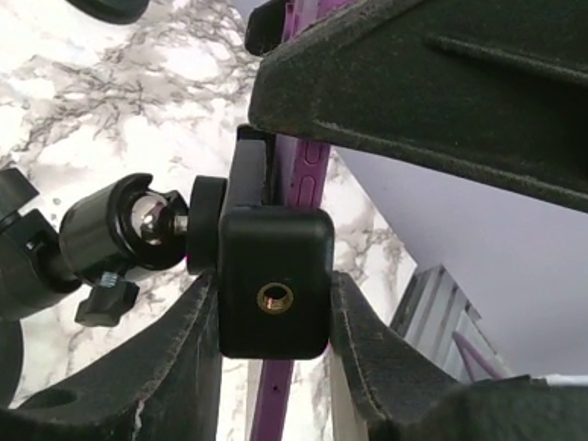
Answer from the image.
Measured from the camera, the ball joint at (140, 219) is 16.1 centimetres away.
Measured from the camera, the point at (254, 335) is 12.8 centimetres away.
Measured from the camera, the point at (123, 420) is 6.1 centimetres away.
Measured from the camera, the point at (493, 212) is 70.0 centimetres away.
Measured from the camera, the point at (573, 60) is 11.4 centimetres away.
Measured from the camera, the point at (549, 171) is 12.0 centimetres away.
The camera sees the point at (131, 219) at a depth of 16.1 centimetres.
Looking through the camera, the point at (278, 285) is about 12.4 centimetres away.
